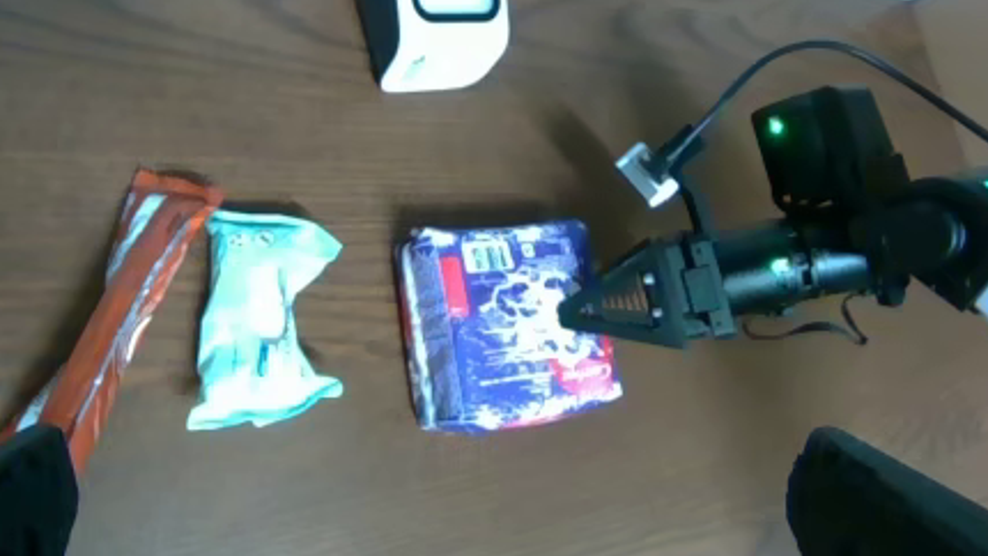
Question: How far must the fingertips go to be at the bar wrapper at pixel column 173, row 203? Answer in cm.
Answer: 35.1 cm from the fingertips.

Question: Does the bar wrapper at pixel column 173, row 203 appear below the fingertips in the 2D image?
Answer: No.

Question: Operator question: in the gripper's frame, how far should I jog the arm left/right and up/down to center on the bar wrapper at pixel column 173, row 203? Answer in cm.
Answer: The gripper should go 14.3 cm left and 11.0 cm down.

